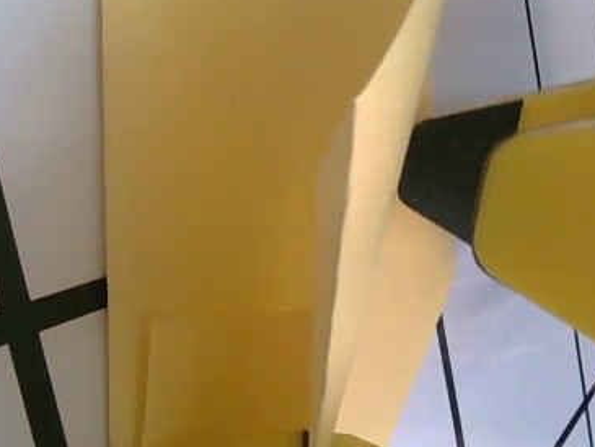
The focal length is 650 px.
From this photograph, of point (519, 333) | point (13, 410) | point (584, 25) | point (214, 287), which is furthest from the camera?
point (584, 25)

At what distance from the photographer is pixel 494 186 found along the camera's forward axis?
0.069 m

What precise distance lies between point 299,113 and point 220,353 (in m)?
0.046

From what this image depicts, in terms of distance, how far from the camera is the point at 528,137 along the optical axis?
0.219ft

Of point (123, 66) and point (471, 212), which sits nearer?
point (123, 66)

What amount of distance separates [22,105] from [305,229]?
0.181 ft

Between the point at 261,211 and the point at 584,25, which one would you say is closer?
the point at 261,211

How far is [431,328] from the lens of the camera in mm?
153

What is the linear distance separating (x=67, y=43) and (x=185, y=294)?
0.039 m

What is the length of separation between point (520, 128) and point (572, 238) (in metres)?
0.059

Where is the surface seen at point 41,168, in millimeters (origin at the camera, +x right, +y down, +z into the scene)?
(-32, -7, 81)

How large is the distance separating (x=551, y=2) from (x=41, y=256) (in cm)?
22.7

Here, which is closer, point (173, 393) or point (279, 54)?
point (173, 393)

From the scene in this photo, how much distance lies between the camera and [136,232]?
9.1cm

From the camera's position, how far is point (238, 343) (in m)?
0.104

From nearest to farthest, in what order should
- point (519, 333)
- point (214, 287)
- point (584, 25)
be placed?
1. point (214, 287)
2. point (519, 333)
3. point (584, 25)

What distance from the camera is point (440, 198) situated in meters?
0.118

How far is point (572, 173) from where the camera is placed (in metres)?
0.064

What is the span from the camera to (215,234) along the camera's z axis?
10.2 centimetres

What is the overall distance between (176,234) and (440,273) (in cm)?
8.2

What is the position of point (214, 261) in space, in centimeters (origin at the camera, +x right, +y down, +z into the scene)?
(-1.3, 0.6, 10.2)

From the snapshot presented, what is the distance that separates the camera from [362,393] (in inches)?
5.07

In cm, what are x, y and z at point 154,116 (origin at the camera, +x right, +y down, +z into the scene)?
(-2.1, -1.6, 9.5)
